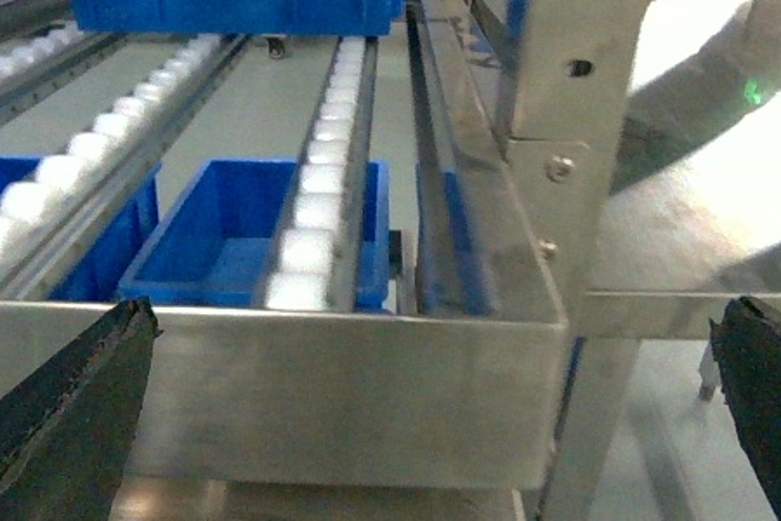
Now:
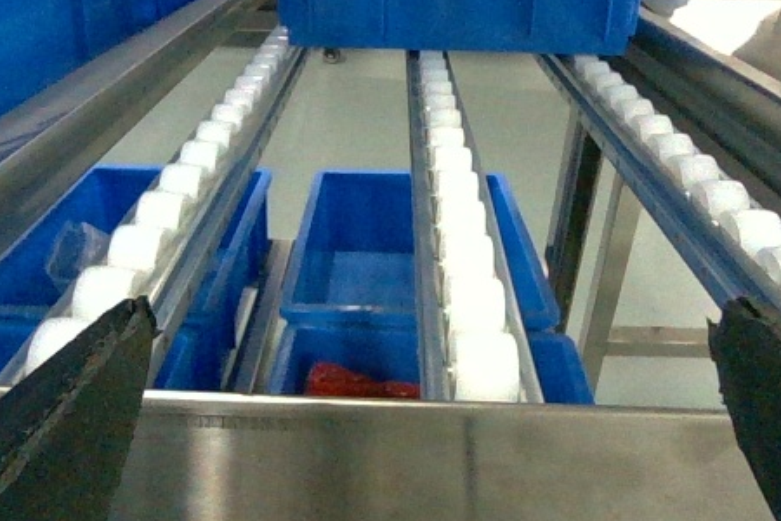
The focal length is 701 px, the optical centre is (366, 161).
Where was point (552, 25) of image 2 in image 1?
[317, 7]
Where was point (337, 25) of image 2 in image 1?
[116, 10]
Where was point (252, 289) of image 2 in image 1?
hidden
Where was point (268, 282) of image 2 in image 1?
hidden
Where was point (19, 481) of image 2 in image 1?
on the gripper
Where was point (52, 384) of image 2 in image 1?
on the gripper
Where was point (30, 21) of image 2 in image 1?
out of view
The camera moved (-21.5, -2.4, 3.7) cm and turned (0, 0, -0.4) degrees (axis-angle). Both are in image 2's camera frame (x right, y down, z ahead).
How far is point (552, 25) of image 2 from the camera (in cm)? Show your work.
Match in image 1: (317, 7)
Lens distortion: small
With the camera's turn undone = (317, 7) rotated by (0, 0, 0.4) degrees = (318, 7)
Shift in x = 318 − 552 = -234 px
Pixels from centre = 318 − 366 = -48 px
Depth = (focal length × move right − pixels from centre × move ahead) / shift = (701 × (-21.5) − (-48) × 3.7) / (-234) = (-15071.5 − (-177.6)) / (-234) = -14893.9 / (-234) = 63.6 cm
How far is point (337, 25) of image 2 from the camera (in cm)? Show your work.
Match in image 1: (116, 10)
Lens distortion: small
With the camera's turn undone = (116, 10) rotated by (0, 0, 0.4) degrees = (117, 8)
Shift in x = 117 − 337 = -220 px
Pixels from centre = 117 − 366 = -249 px
Depth = (focal length × move right − pixels from centre × move ahead) / shift = (701 × (-21.5) − (-249) × 3.7) / (-220) = (-15071.5 − (-921.3)) / (-220) = -14150.2 / (-220) = 64.3 cm
